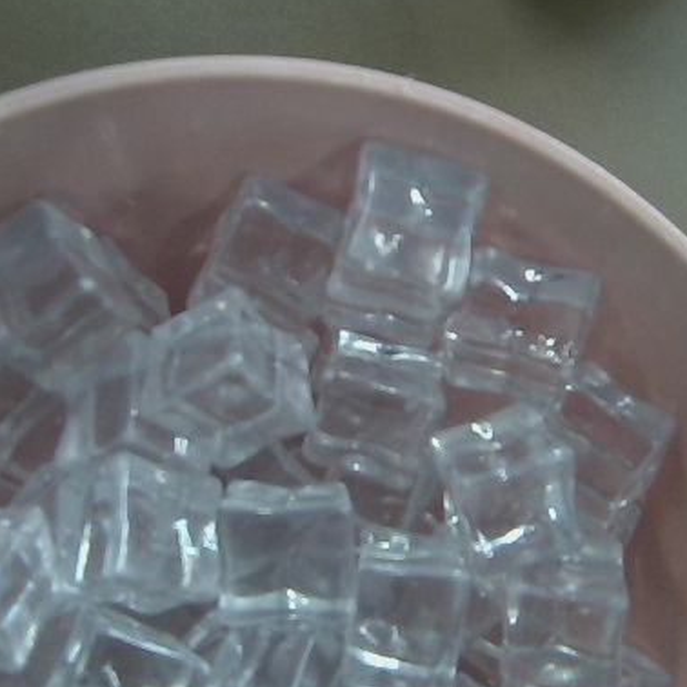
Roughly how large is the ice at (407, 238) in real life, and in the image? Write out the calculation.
True size: about 3.4 cm
Endpoints: (382, 338), (429, 156)
Size in the image = sqrt((429 - 382)^2 + (338 - 156)^2) = 188 px
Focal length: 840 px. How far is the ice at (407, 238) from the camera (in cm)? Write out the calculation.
Distance = focal length * true size / size in the image = 840 * 3.4 / 188 = 15.2 cm
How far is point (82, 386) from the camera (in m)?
0.152
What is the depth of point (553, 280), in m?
0.154
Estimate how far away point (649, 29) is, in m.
0.250
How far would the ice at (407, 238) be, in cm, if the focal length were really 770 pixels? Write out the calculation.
Distance = focal length * true size / size in the image = 770 * 3.4 / 188 = 13.9 cm
